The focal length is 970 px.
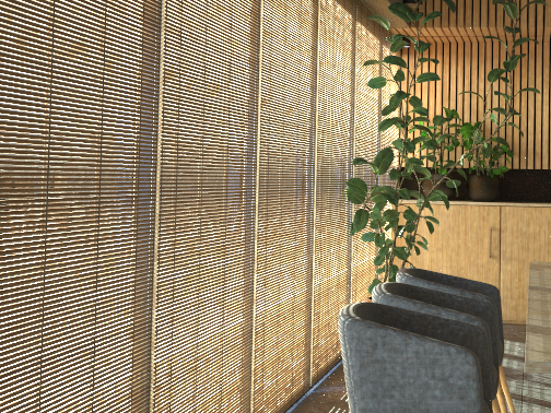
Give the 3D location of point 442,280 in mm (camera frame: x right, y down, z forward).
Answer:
(1089, 482, 6315)

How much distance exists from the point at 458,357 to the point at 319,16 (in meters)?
3.56

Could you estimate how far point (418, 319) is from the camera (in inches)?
180

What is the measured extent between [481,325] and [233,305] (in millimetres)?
1282

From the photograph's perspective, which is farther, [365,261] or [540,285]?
[365,261]

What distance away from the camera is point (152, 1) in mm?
3914

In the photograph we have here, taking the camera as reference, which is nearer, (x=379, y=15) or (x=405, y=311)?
(x=405, y=311)

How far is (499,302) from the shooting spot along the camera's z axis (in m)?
6.26

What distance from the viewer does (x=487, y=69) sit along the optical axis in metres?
10.7

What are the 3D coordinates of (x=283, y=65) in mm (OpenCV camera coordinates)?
(50, -868, 5920)

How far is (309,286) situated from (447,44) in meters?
5.00

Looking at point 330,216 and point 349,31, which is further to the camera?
point 349,31

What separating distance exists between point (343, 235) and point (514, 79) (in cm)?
398

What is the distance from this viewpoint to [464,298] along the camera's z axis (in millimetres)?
5424

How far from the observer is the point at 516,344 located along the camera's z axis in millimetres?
8889

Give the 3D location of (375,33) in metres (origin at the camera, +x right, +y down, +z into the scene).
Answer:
(0.96, -1.67, 9.21)

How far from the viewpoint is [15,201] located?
9.77 ft

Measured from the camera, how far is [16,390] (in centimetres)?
305

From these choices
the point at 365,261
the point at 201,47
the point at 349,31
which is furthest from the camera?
the point at 365,261

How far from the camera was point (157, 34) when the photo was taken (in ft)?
13.1

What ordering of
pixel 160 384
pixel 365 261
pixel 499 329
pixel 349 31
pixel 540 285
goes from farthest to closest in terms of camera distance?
pixel 365 261, pixel 349 31, pixel 499 329, pixel 540 285, pixel 160 384

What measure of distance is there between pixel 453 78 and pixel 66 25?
8.11 m

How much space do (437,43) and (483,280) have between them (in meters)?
2.75
